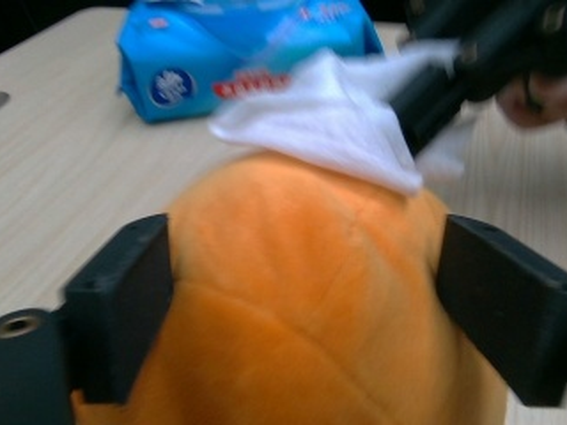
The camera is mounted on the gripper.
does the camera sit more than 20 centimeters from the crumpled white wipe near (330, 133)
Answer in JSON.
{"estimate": false}
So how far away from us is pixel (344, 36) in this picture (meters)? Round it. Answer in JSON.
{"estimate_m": 0.29}
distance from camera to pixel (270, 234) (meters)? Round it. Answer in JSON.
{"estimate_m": 0.09}
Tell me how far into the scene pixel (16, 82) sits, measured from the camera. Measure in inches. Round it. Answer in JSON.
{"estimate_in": 15}
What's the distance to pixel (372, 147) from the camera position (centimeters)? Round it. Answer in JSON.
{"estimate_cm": 12}
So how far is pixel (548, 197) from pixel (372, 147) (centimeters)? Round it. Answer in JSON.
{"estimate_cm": 18}
